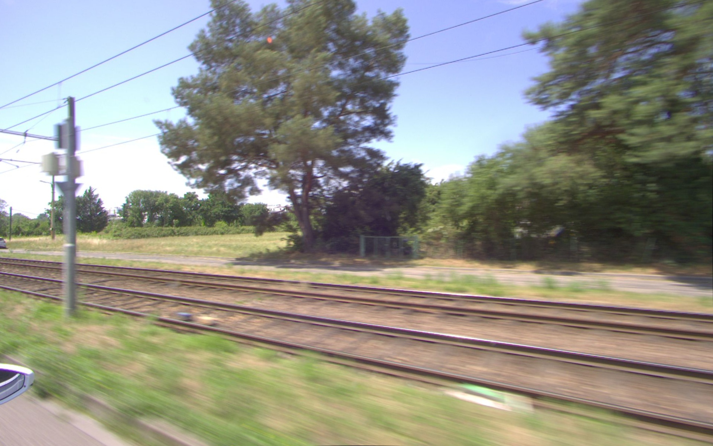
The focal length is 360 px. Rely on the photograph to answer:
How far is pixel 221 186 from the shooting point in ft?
70.4

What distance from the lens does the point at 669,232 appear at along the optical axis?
1427cm

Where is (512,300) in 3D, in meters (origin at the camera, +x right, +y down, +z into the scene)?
(3.66, 1.59, 8.58)

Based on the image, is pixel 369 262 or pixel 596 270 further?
pixel 369 262

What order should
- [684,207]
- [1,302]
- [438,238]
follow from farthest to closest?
[438,238] → [684,207] → [1,302]

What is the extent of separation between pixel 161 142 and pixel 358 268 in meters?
12.0

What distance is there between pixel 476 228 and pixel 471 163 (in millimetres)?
3216

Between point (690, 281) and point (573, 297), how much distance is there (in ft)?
23.8

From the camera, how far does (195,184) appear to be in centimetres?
2338

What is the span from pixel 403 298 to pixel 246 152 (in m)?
15.6

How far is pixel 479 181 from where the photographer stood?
54.1ft

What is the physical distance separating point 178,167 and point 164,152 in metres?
1.07

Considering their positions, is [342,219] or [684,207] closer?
[684,207]

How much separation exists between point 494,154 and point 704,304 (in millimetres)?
10262

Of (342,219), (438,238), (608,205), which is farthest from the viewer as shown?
(342,219)

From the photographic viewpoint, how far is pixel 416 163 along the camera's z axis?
2444cm

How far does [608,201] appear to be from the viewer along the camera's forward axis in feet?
51.6

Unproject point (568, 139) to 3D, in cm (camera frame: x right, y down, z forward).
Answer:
(824, -337, 1420)

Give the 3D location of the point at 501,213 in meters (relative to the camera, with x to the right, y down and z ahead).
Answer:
(7.01, -0.77, 17.63)

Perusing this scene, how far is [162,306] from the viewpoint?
948 centimetres

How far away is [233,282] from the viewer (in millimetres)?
13373

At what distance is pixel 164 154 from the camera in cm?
1924
